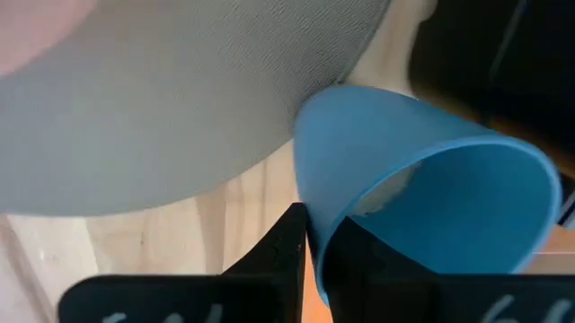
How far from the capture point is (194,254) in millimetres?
237

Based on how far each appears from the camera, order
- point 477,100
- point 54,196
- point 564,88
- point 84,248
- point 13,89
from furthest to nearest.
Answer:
point 84,248 > point 54,196 > point 13,89 > point 477,100 > point 564,88

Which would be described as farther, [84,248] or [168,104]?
[84,248]

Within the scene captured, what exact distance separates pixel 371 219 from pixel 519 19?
0.349 ft

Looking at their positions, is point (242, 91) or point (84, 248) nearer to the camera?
point (242, 91)

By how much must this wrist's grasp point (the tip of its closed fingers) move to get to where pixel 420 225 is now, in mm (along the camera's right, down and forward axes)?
(55, 11, 29)

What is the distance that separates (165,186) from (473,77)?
0.189m

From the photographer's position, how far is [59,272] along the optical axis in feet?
0.740

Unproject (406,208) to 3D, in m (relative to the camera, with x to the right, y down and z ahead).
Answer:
(0.062, 0.023, 0.149)

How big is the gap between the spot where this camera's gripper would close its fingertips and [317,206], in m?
0.017

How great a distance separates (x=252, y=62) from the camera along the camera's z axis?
16.8 centimetres

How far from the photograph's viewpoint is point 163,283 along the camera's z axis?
34 mm

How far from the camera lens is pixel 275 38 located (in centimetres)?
16.3

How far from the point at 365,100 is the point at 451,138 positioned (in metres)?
0.051

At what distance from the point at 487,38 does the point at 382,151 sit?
91 mm

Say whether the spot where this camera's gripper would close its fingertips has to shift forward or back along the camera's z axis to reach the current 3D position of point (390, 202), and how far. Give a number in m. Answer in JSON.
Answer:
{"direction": "forward", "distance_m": 0.047}

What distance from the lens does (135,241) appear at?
0.221 meters

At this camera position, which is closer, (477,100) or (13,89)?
(477,100)

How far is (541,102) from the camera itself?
0.341 feet

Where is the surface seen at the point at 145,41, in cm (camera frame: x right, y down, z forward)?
(-7.4, -6.5, 15.3)

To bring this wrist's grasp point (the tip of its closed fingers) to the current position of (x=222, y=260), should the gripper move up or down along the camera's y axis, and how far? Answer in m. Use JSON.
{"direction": "down", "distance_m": 0.064}

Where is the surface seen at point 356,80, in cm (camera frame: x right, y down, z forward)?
(4.5, -5.3, 18.4)

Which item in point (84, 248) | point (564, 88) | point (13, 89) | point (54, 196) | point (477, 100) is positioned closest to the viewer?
point (564, 88)

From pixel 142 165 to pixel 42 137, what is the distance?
56mm

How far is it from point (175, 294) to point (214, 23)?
15.2 centimetres

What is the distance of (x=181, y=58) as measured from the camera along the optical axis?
6.31 inches

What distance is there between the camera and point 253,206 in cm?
22.1
